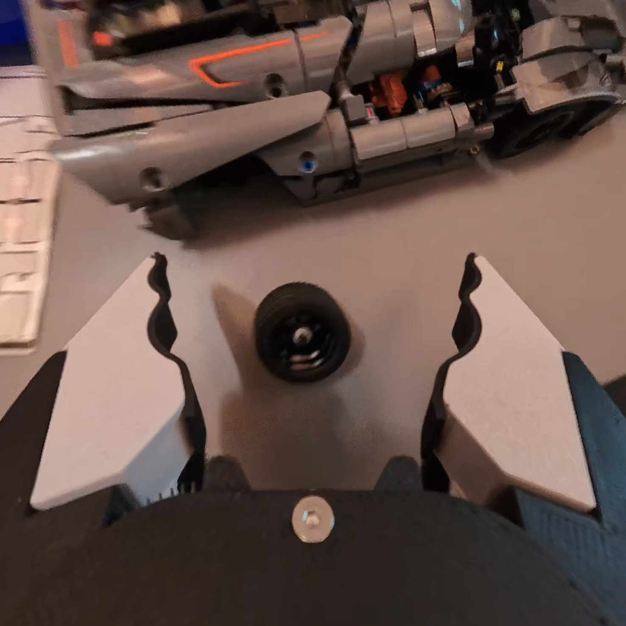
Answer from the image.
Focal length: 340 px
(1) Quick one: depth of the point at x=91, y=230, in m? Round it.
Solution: It's roughly 0.18 metres from the lens.
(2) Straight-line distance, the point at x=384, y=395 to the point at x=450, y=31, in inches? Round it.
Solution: About 6 inches apart.
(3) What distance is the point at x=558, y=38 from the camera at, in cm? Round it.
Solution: 14 centimetres.
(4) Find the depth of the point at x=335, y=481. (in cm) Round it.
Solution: Estimated at 17 centimetres.
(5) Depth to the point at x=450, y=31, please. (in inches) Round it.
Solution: Roughly 5 inches.
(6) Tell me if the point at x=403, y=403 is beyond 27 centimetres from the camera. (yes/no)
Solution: no
